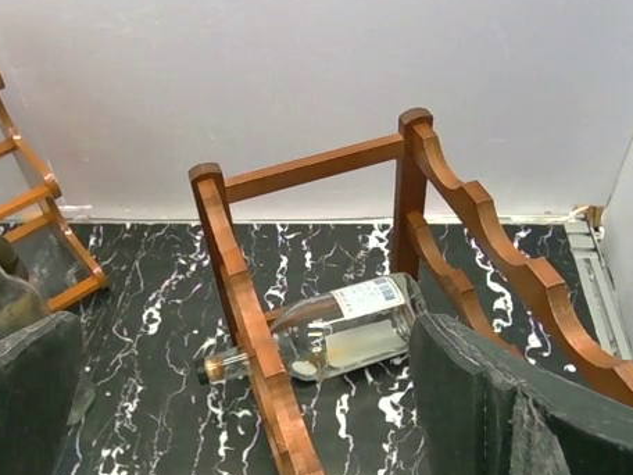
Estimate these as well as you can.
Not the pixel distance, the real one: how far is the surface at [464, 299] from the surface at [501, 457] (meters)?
~0.49 m.
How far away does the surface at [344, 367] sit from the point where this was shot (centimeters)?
~66 cm.
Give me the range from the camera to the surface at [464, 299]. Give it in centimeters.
~57 cm.
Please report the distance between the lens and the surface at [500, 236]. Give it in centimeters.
~48 cm.
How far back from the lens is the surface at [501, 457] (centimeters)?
~10 cm.
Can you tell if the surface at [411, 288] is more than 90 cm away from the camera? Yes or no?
No.
